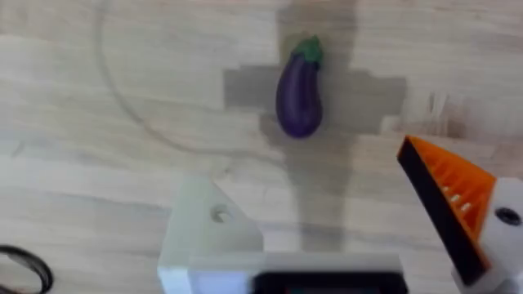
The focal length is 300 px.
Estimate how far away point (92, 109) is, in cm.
32.9
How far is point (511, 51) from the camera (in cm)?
29.1
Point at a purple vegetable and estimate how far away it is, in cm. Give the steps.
Position in the image: (300, 88)
Edges: (298, 137), (299, 42)
Size in pixels = √((299 - 298)² + (137 - 42)²) = 95 px
Real size ≈ 8.8 cm
Distance = focal length × real size / size in pixels = 300 × 8.8 / 95 = 27.8 cm
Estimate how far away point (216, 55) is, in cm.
30.5
